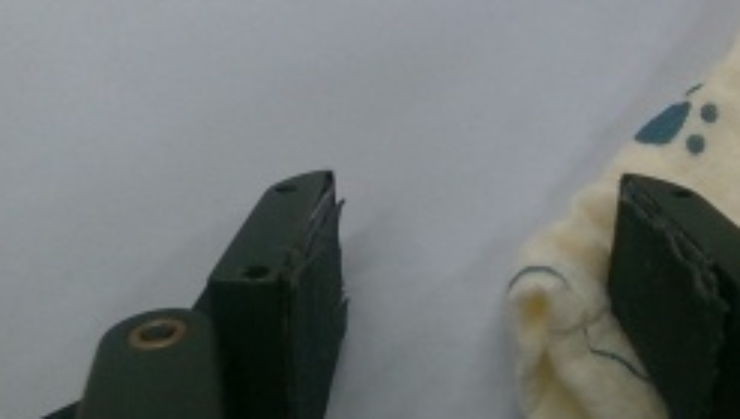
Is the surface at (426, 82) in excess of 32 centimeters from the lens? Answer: No.
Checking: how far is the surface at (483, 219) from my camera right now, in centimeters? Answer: 11.6 centimeters.
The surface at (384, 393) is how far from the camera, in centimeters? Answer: 10.1 centimeters.
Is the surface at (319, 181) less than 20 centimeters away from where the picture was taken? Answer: Yes.
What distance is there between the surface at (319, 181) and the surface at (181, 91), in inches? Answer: 2.0 inches.
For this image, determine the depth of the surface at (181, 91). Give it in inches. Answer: 5.3 inches.
